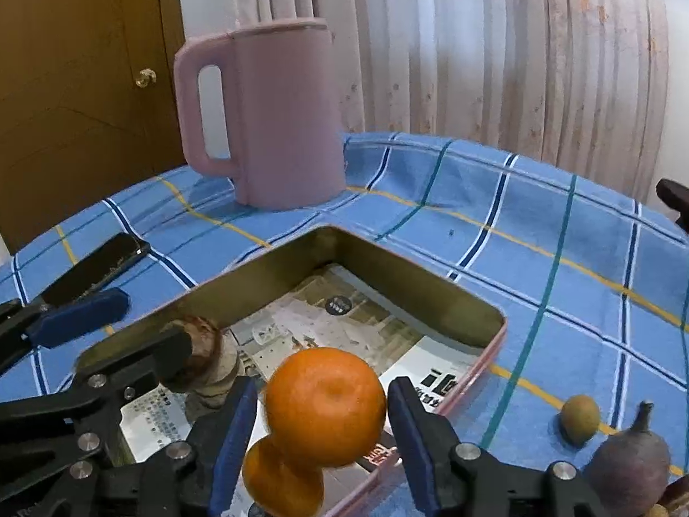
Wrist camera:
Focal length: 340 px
Query: Scanned at equal distance, which of the pink jug or the orange near 323,401 would fill more pixels of a time-of-flight sensor's image?
Result: the pink jug
Query: When sorting by increasing size, is it an error if the pink jug comes later than the orange near 323,401?
Result: no
Query: Reading the photo as a north-up map, which of the pink jug or the orange near 323,401 would you reach first when walking in from its southern edge?
Result: the orange
Query: If a photographer sorted just the pink jug and the orange near 323,401 into near and far layers, would the orange near 323,401 go in the foreground or the background?
Result: the foreground
Query: If the rule is 'grab the orange near 323,401 unless it is closer to the camera than the pink jug', should the orange near 323,401 be grabbed?
Result: no
